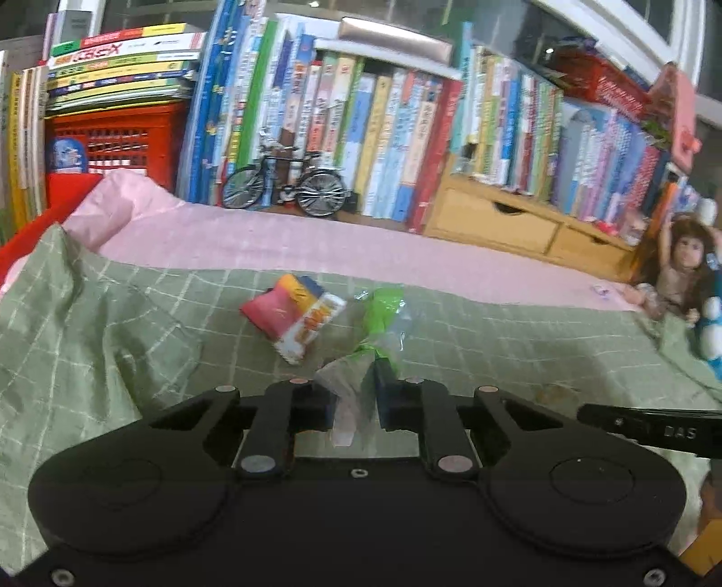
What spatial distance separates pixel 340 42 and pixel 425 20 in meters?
0.35

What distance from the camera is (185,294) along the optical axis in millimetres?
260

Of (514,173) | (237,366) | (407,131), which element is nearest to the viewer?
(237,366)

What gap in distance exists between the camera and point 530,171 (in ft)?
1.71

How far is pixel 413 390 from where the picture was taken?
0.10m

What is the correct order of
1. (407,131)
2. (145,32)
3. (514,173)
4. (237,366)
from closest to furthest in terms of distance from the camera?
(237,366)
(145,32)
(407,131)
(514,173)

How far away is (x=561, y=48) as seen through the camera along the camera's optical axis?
0.47 meters

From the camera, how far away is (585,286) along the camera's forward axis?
0.49 metres

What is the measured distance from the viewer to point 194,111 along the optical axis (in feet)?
1.14

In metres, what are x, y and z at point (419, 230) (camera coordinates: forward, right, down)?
(0.500, 0.093, -0.083)

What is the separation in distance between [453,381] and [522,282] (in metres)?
0.25

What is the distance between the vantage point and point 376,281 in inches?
13.89

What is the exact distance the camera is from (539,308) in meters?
0.38

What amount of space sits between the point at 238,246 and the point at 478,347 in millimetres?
264

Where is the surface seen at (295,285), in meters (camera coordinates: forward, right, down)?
(0.252, -0.048, 0.000)

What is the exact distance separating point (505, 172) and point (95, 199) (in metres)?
0.61

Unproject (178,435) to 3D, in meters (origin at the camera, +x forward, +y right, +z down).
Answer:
(0.063, -0.041, 0.034)

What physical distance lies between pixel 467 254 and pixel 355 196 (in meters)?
0.19

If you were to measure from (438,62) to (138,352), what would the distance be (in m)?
0.49

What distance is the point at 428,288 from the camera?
357 mm

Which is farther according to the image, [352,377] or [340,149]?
[340,149]

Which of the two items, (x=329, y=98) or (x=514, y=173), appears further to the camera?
(x=514, y=173)

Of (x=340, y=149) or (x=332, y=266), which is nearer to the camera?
(x=332, y=266)
